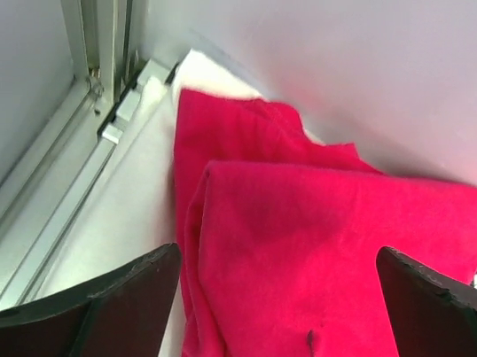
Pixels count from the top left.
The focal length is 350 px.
The distance separating the red cloth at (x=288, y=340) from the fingertips is 6.2 centimeters.
